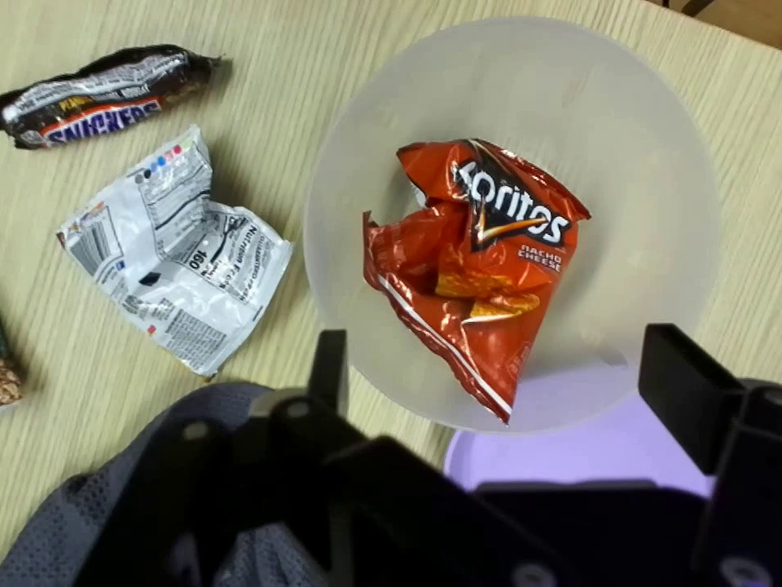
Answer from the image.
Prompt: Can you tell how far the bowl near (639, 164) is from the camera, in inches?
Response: That's 13in.

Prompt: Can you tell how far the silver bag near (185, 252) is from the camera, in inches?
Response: That's 14in.

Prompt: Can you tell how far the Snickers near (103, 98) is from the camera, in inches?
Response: That's 14in.

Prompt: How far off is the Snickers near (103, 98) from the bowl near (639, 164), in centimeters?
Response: Around 31cm.

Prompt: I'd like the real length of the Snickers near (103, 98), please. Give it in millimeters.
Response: About 128mm, I think.

